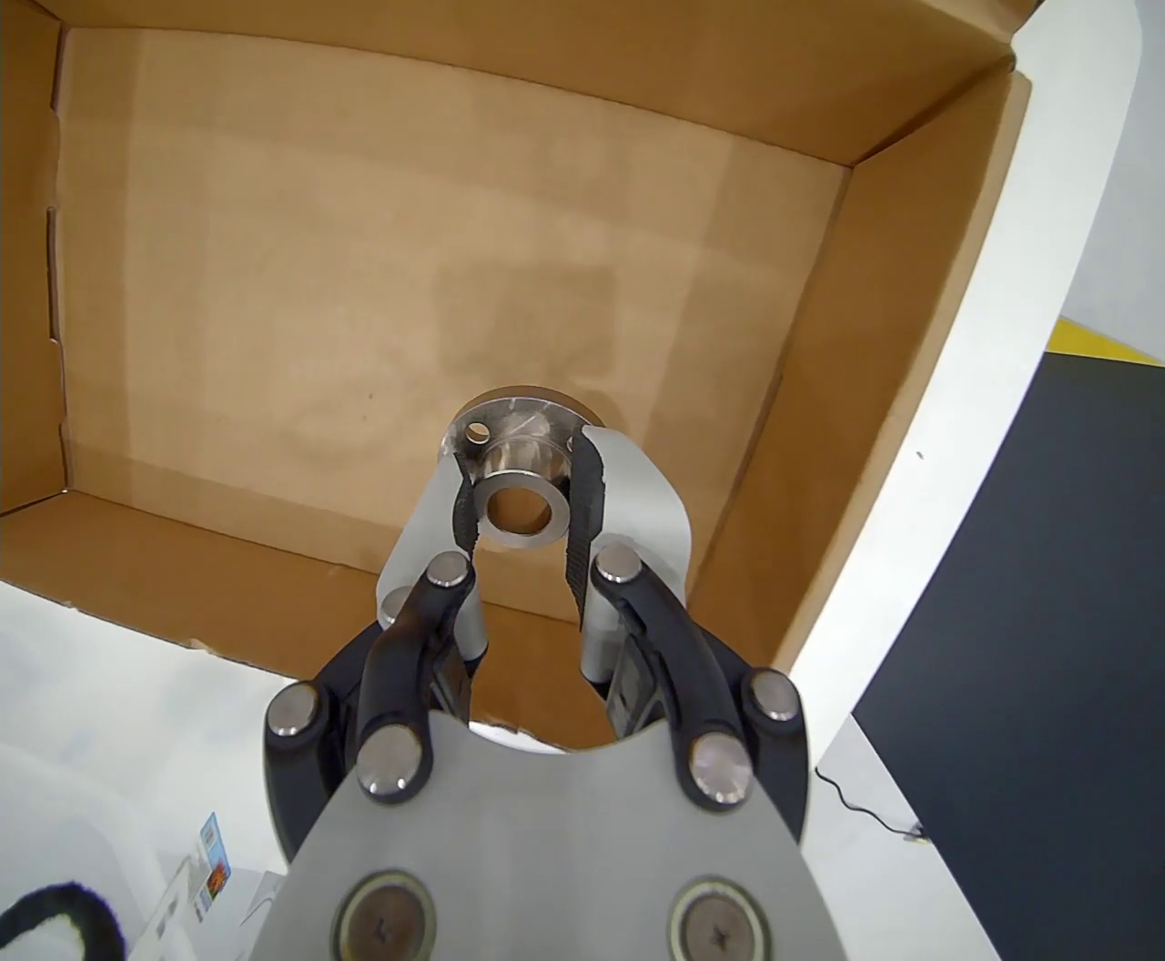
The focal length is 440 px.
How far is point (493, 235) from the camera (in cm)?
16.1
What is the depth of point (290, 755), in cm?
6.3
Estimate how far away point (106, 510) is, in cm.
20.0
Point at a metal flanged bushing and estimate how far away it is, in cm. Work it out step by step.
Pixel: (511, 435)
Endpoints: (488, 535), (536, 388)
Apparent span = √((536 - 488)² + (535 - 388)²) = 155 px
True span ≈ 4.7 cm
Depth = focal length · true span / apparent span = 440 · 4.7 / 155 = 13.3 cm
